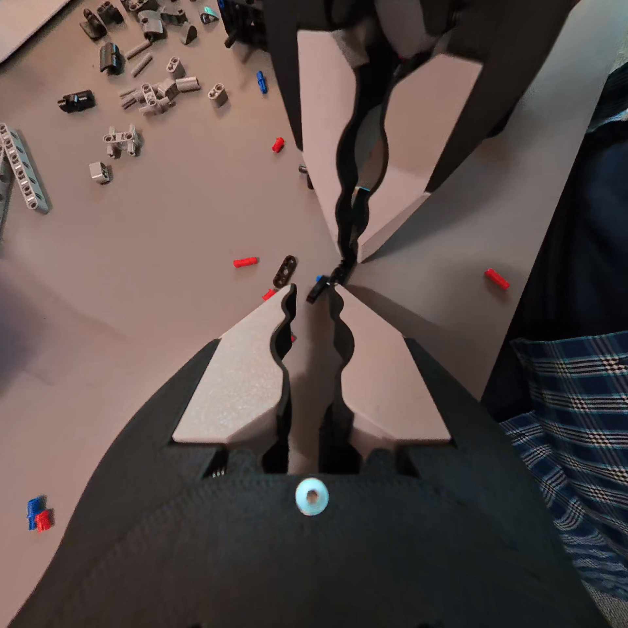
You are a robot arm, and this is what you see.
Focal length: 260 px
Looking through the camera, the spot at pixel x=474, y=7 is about 0.069 metres away.
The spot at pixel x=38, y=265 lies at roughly 0.188 metres from the camera.
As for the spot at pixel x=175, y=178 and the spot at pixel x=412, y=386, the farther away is the spot at pixel x=175, y=178.
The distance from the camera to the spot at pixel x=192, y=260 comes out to 0.182 metres.
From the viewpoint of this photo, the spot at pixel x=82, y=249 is 0.189 metres away.
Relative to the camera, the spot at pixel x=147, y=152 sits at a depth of 0.202 metres.
